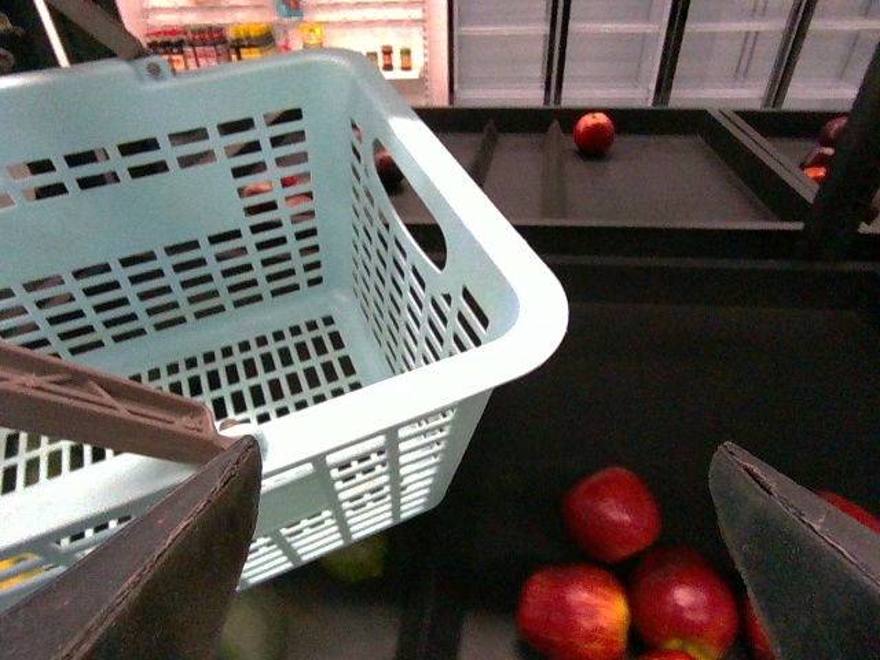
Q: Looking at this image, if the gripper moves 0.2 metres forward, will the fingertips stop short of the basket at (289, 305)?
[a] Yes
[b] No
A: a
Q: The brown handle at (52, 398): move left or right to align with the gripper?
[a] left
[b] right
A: b
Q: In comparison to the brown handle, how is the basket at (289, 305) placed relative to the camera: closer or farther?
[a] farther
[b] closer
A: a
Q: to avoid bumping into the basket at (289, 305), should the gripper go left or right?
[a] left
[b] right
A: b
